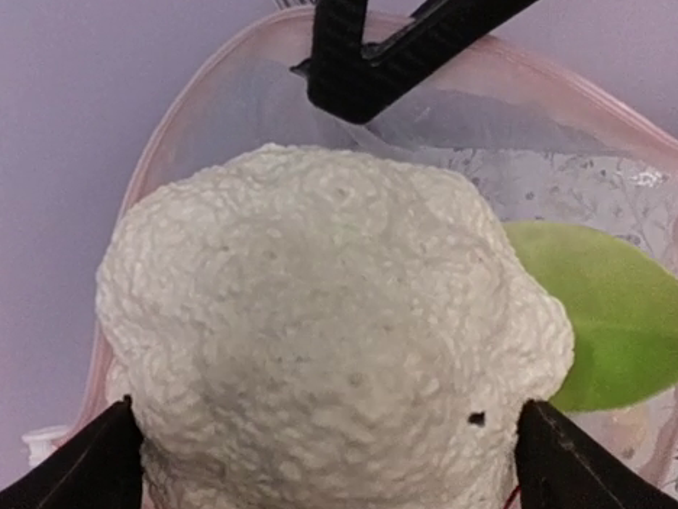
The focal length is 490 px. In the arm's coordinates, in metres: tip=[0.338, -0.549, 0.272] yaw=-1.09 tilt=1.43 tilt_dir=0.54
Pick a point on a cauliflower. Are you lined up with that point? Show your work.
Cauliflower: at (335, 337)
Where the gripper would land if lowered vertically: (330, 432)
Error right in the picture ~ 0.013 m
Error up in the picture ~ 0.002 m
Picture right, in the arm's axes = (cos(yaw), sin(yaw)) = (cos(-1.09), sin(-1.09)) = (0.462, -0.887)
Picture up, in the arm's axes = (-sin(yaw), cos(yaw)) = (0.887, 0.462)
Move = error right * picture right + error up * picture up = 0.013 * (0.462, -0.887) + 0.002 * (0.887, 0.462) = (0.008, -0.011) m
Target = tip + move = (0.338, -0.549) + (0.008, -0.011) = (0.346, -0.560) m
Distance to move = sqrt(0.008**2 + (-0.011)**2) = 0.014 m
Lined up (within 0.02 m)? 0.014 < 0.02, so yes
